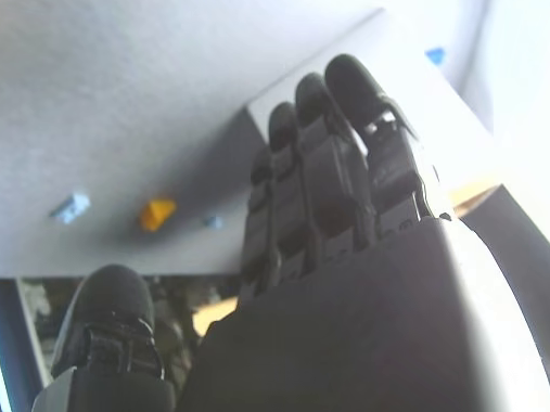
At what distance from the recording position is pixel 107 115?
10.40 inches

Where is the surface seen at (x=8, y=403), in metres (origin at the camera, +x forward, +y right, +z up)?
(0.515, -0.399, -0.296)

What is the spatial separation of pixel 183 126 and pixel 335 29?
0.494ft

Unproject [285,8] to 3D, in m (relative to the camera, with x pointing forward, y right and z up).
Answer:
(0.254, 0.008, 0.139)

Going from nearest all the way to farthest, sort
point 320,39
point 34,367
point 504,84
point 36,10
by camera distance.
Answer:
1. point 36,10
2. point 320,39
3. point 504,84
4. point 34,367

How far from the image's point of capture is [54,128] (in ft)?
0.829

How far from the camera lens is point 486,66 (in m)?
0.440

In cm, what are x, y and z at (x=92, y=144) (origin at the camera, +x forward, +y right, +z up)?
(28.4, -14.4, 4.9)

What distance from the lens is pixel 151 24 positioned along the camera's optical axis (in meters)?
0.217

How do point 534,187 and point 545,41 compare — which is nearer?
point 545,41

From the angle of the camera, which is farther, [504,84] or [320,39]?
[504,84]

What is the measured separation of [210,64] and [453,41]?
0.292 m

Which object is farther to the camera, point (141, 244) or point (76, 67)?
point (141, 244)

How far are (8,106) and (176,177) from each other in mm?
178

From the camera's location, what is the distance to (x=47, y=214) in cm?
33.6

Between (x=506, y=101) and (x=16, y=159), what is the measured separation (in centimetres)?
51.8

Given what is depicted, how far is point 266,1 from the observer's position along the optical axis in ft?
0.792

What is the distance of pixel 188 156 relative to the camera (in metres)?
0.362

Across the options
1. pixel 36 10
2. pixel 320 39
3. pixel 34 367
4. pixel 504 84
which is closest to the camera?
pixel 36 10

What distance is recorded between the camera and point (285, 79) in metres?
0.318

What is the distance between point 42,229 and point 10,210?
0.173ft

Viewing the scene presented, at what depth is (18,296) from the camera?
2.086 ft

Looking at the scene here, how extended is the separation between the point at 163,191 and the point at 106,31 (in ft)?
0.692
